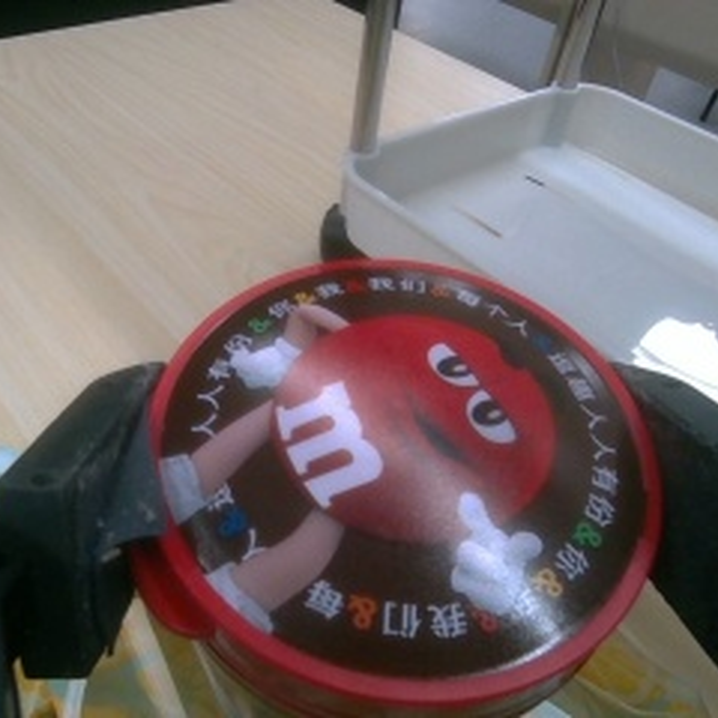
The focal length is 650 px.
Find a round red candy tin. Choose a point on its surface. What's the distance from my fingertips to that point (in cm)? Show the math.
Where the fingertips would meet: pixel (373, 396), depth ≈ 11.2 cm
Round red candy tin: pixel (405, 477), depth ≈ 7.8 cm
Ahead = object depth - fingertip depth = 7.8 - 11.2 = -3.4 cm
Right of the fingertips ≈ 0.1 cm
Down from the fingertips ≈ 0.8 cm
Total distance = √(ahead² + right² + down²) = √((-3.4)² + 0.1² + 0.8²) = 3.5 cm
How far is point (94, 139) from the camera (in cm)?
44.2
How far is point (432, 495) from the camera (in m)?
0.08
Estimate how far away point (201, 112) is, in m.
0.48
